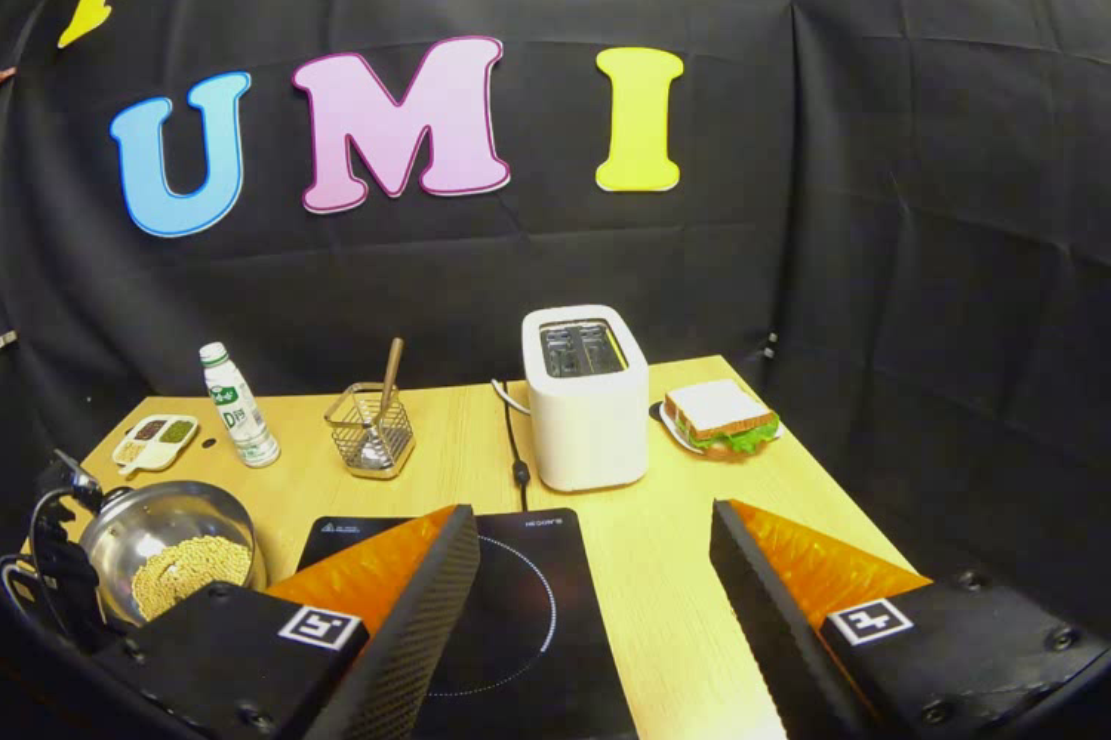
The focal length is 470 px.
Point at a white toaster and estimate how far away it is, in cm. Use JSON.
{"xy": [585, 369], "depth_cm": 49.6}
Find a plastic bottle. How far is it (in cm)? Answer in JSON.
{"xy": [257, 447], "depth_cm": 51.8}
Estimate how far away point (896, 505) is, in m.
0.768
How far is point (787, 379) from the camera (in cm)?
106.4
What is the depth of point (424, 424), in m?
0.659
